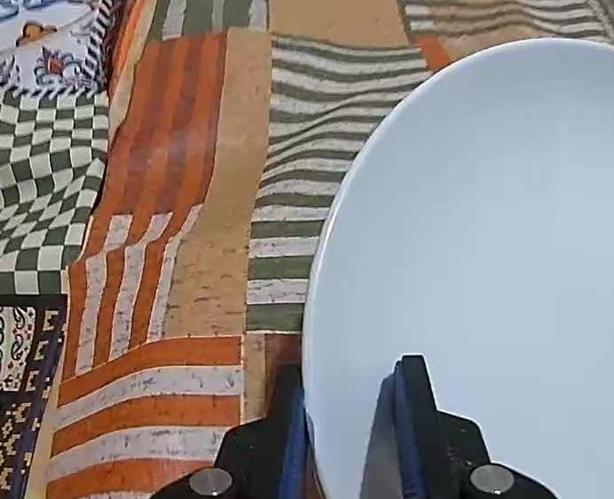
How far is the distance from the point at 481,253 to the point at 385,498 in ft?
0.225

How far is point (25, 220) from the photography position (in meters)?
0.311

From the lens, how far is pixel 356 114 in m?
0.349

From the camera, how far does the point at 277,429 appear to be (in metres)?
0.093

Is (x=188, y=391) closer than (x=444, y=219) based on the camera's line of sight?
No

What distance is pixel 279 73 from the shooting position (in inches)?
14.93

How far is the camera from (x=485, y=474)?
0.074 metres

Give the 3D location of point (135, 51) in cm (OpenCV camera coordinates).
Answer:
(-13.9, -15.6, 39.9)

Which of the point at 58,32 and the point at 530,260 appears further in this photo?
the point at 58,32

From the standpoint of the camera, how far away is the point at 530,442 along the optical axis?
0.124 m

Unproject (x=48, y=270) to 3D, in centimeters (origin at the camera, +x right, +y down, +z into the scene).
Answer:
(-14.1, 1.2, 27.4)

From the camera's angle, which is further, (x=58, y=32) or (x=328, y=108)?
(x=58, y=32)

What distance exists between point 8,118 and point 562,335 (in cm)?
37.6

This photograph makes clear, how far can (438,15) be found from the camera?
1.468ft

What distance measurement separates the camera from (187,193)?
313mm

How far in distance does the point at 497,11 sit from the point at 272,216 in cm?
34.0

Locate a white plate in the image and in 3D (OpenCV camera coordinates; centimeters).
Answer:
(569, 286), at (7.4, 1.1, 14.2)

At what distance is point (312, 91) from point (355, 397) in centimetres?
29.6
